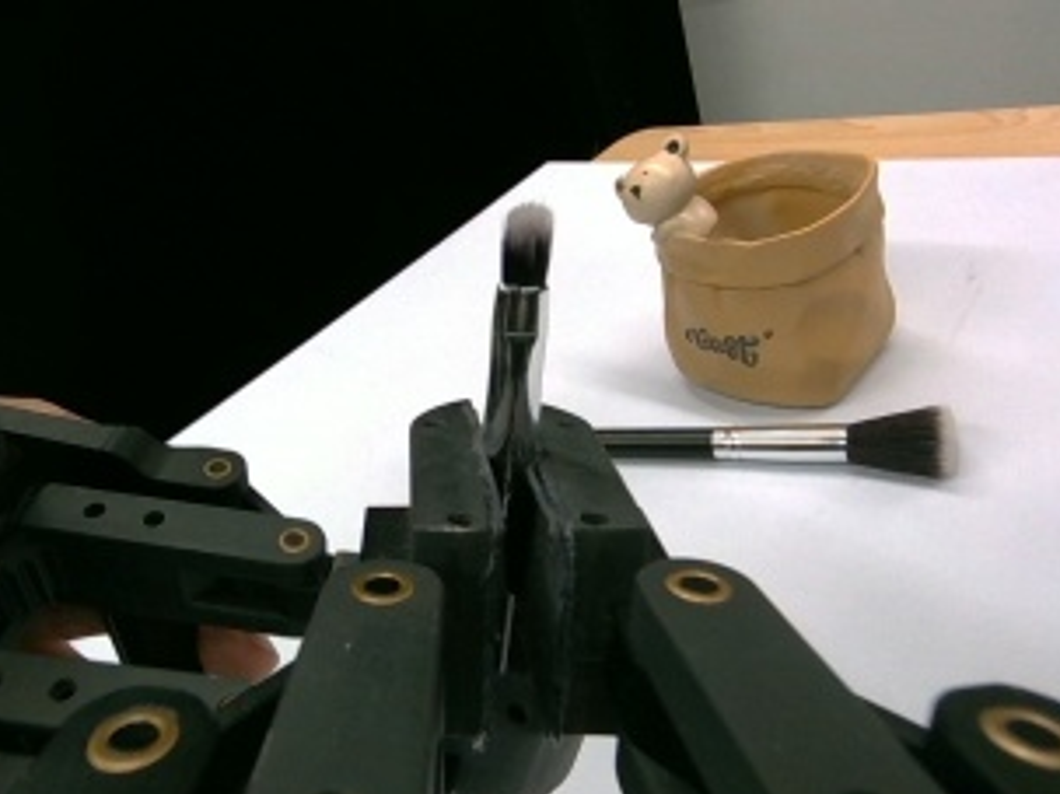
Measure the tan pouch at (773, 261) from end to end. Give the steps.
True span ≈ 10.1 cm
Opposite edges: (762, 155), (789, 405)
Apparent span = √((789 - 762)² + (405 - 155)²) = 251 px
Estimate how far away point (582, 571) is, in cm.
7.8
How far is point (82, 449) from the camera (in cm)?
13.2
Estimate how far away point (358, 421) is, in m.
0.425
